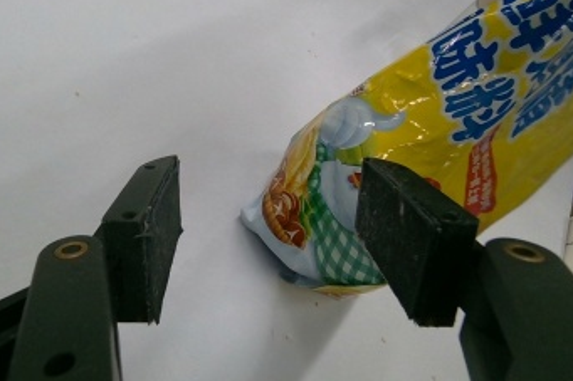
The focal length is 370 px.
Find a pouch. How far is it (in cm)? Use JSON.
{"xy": [417, 130], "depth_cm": 13.6}
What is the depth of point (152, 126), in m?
0.211
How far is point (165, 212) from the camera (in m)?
0.089
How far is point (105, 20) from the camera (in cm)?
23.5
